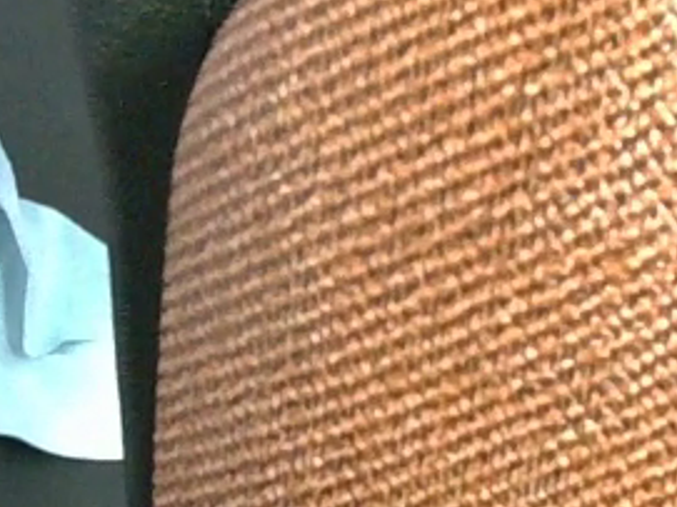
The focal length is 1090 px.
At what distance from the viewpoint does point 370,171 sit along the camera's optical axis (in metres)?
0.06

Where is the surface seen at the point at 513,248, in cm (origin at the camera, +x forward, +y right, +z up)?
(6.0, 1.0, 0.0)

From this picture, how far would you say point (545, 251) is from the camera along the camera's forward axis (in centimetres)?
6.0

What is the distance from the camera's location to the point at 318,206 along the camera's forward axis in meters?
0.06

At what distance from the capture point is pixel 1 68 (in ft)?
1.55

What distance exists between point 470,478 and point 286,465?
0.01 m

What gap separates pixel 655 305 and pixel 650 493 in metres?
0.01

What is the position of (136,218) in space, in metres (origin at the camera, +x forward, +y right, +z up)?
(0.083, -0.014, 0.002)

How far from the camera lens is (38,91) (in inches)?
18.35

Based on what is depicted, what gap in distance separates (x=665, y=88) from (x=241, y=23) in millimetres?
25

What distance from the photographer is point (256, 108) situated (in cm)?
6.5

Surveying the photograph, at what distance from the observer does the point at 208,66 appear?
0.07 metres

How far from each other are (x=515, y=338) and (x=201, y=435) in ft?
0.07

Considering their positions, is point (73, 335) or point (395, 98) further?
point (73, 335)

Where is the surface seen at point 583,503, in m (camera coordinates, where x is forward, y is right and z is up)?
(0.062, 0.015, -0.015)

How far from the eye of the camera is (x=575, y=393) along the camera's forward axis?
0.06 metres

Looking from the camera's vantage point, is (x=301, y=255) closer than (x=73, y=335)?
Yes

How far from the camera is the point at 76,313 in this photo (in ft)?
1.28

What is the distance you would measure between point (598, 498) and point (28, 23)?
46.8 cm
